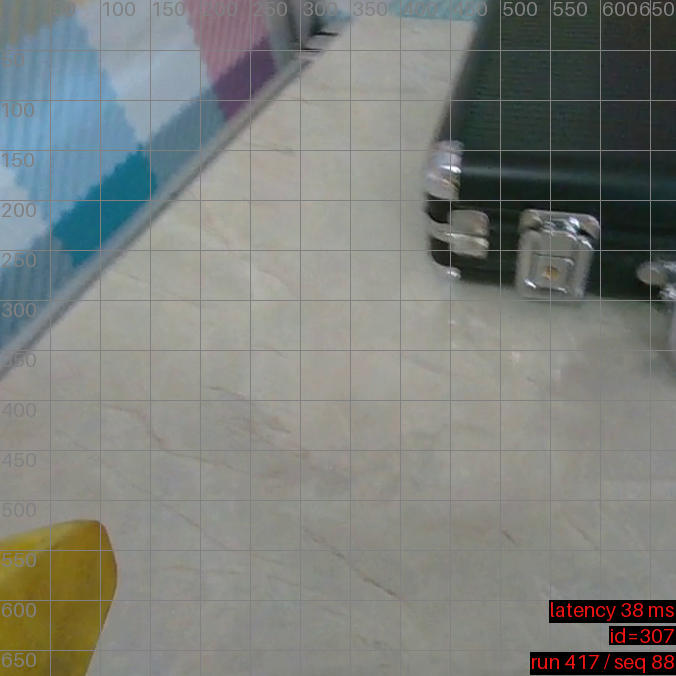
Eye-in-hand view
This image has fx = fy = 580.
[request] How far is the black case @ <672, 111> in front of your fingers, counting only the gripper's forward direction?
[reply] 6.3 inches.
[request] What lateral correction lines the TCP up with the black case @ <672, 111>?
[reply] Right 4.0 inches.
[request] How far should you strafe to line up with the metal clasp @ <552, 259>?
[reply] Right 2.3 inches.
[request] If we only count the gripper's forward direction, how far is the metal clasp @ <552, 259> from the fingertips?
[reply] 5.5 inches.
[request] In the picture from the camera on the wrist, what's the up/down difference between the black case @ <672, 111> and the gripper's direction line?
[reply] Up 2.1 inches.
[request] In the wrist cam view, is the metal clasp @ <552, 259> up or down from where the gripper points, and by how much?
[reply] Up 0.1 inches.
